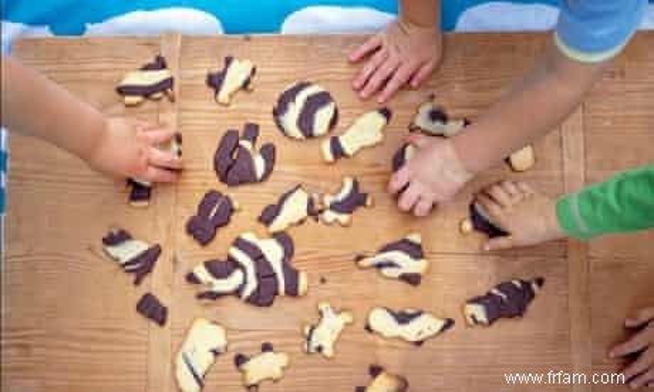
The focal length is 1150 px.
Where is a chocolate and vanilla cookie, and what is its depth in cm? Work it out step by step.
Position in the image: (304, 111)
Endpoints: (273, 112), (337, 110)
Apparent size = √((337 − 273)² + (112 − 110)²) = 64 px
Physical size ≈ 7.5 cm
Depth = focal length × physical size / apparent size = 1150 × 7.5 / 64 = 134.8 cm
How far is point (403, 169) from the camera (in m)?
1.317
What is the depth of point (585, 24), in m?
1.090
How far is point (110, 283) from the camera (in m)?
1.332
